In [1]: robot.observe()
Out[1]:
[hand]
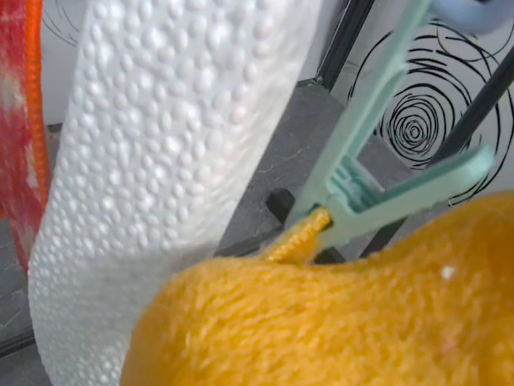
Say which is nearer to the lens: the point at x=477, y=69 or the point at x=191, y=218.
The point at x=191, y=218.
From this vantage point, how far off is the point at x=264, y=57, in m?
Around 0.091 m.
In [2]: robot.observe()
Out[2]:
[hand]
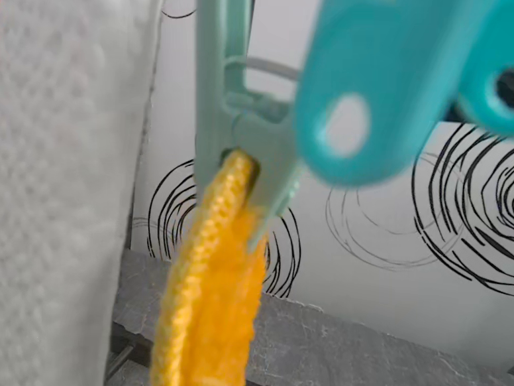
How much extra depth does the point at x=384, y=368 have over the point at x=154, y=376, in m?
Around 0.598 m.
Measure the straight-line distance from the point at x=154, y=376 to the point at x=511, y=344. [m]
Around 0.836 m.
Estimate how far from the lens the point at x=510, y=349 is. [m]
Around 0.778 m.
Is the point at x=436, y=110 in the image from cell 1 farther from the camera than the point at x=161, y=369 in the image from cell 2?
Yes.
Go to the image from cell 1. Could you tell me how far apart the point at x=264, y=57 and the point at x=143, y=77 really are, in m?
Around 0.029 m.
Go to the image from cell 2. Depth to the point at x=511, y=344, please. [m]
Around 0.777 m.
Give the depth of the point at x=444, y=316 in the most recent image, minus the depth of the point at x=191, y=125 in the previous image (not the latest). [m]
0.690 m.
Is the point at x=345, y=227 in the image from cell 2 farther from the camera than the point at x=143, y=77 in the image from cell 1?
Yes.
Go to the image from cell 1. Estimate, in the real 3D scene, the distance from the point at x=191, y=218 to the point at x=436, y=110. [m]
Around 0.821 m.
